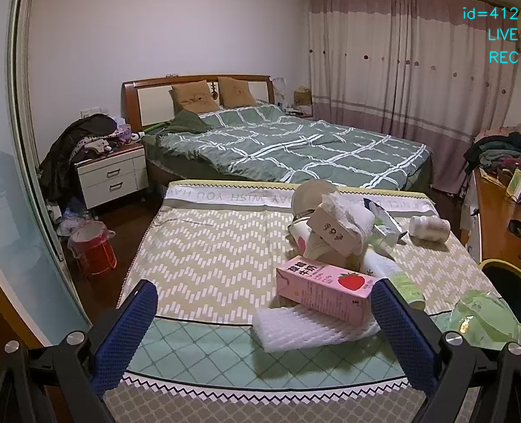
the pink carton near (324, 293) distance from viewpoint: 27 cm.
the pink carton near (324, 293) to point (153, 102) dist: 237 cm.
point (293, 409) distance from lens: 19 cm.
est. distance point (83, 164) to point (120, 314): 194 cm.
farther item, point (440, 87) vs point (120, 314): Point (440, 87).
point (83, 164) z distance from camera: 154 cm.
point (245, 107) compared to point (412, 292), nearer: Point (412, 292).
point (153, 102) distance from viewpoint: 209 cm.
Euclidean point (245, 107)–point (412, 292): 260 cm.
